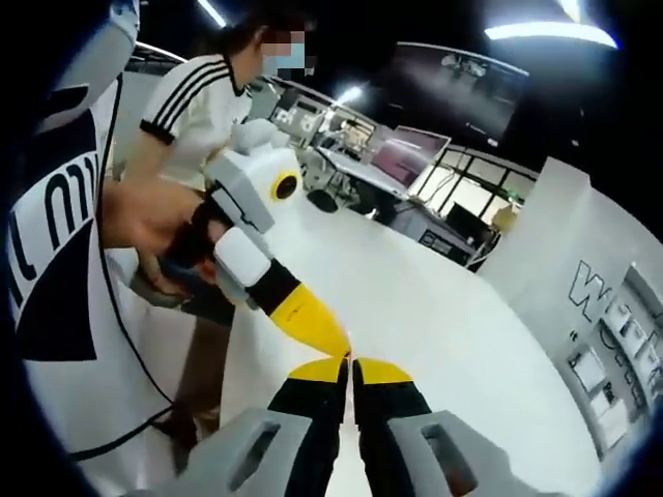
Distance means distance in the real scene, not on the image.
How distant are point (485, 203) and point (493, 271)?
1.749m

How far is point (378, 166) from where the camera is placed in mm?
820

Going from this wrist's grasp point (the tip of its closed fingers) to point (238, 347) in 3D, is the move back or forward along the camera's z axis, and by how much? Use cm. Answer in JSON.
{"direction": "forward", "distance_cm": 2.9}

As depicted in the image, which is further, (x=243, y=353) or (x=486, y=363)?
(x=486, y=363)

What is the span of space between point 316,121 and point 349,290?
6.219 meters

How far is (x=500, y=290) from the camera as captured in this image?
215.9 centimetres

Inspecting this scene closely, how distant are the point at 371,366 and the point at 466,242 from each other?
2.826 metres

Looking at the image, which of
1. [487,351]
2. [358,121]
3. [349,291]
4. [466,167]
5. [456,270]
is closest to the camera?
[349,291]

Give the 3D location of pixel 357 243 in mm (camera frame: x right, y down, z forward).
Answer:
(29, -31, 473)

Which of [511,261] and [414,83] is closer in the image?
[414,83]

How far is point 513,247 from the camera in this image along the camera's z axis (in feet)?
6.974

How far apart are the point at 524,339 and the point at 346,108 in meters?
6.360

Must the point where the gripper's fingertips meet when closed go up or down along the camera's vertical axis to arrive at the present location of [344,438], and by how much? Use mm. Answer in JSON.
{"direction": "down", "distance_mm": 83}

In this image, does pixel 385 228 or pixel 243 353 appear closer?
pixel 243 353

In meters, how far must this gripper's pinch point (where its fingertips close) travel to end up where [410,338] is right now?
0.182

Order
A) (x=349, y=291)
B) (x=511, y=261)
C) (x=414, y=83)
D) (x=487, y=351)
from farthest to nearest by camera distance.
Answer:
(x=511, y=261) > (x=414, y=83) > (x=487, y=351) > (x=349, y=291)

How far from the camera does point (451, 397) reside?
212mm

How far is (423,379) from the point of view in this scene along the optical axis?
0.221 m

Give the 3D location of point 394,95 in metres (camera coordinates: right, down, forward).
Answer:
(0.194, -0.635, 0.667)

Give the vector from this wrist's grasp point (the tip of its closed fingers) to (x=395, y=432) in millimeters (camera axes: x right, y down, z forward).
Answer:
(3, -5, -80)

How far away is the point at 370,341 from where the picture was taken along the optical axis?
23.9 centimetres

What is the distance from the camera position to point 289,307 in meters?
0.118

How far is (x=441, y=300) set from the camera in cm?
45.5

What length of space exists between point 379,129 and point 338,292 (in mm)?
6420

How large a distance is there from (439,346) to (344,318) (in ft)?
0.550

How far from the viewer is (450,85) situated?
19.81 inches

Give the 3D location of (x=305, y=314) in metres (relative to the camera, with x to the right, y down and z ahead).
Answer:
(-0.022, 0.032, 0.121)
